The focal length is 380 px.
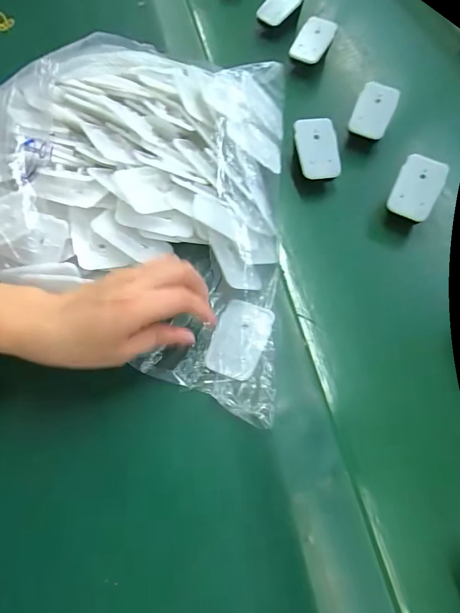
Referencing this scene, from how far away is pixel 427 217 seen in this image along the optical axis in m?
0.370

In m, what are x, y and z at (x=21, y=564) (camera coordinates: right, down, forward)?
(-0.137, 0.169, 0.248)

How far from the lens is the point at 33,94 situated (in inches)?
13.61

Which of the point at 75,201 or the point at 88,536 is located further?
the point at 75,201

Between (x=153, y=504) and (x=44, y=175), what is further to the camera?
(x=44, y=175)

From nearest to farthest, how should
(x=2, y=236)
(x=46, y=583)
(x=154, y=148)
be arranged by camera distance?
(x=46, y=583), (x=2, y=236), (x=154, y=148)

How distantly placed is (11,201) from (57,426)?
19.0 centimetres

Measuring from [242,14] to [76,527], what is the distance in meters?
0.703

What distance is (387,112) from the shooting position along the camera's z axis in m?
0.414

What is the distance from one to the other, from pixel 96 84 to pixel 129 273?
20.4 cm

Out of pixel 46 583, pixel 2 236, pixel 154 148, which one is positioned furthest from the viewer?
pixel 154 148

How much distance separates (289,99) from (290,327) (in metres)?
0.311

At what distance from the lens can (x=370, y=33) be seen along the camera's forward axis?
484 mm

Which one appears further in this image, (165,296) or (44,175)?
(44,175)

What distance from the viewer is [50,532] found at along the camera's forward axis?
259 millimetres

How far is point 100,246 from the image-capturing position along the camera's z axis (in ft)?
1.094

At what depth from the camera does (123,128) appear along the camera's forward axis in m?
0.357

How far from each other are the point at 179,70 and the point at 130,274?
226mm

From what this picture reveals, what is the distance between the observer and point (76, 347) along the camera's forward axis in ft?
0.861

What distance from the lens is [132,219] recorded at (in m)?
0.328

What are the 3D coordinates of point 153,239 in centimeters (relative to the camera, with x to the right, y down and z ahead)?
(-6.9, -6.0, 34.1)

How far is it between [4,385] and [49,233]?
128mm

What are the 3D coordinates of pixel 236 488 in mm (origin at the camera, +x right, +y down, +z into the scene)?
(5, 139, 288)
